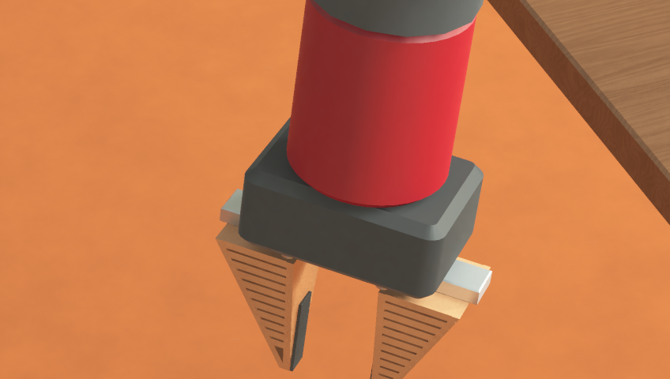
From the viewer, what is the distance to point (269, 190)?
75.2 cm

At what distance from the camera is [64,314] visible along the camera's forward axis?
212.3 cm

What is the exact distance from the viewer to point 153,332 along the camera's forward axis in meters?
2.108

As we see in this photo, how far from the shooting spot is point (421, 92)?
71.9 cm

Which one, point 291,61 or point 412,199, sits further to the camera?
point 291,61

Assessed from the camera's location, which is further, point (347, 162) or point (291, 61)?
point (291, 61)

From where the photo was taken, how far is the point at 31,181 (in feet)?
7.437

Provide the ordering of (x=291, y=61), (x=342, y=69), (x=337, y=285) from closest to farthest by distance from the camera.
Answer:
(x=342, y=69), (x=337, y=285), (x=291, y=61)

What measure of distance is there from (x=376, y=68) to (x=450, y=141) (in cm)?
4.7

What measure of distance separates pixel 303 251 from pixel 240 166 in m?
1.539

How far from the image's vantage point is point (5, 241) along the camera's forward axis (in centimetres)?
219.8

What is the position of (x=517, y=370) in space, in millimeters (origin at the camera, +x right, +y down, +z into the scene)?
(166, 164, 2083)

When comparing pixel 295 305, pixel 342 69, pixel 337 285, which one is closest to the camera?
pixel 342 69

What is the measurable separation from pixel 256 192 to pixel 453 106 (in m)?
0.072

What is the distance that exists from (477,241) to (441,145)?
58.44 inches

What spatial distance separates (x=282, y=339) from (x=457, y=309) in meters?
0.072

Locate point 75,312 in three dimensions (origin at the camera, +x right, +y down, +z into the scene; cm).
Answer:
(-24.0, 11.4, 212.5)

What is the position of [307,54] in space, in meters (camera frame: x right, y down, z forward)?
(-0.009, -0.043, 0.727)

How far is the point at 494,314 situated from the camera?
2140 mm

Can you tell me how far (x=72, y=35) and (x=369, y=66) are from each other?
1773 millimetres

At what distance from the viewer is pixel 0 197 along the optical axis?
2.247m

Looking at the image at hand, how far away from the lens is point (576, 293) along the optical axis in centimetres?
216.5

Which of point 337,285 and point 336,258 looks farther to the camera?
point 337,285
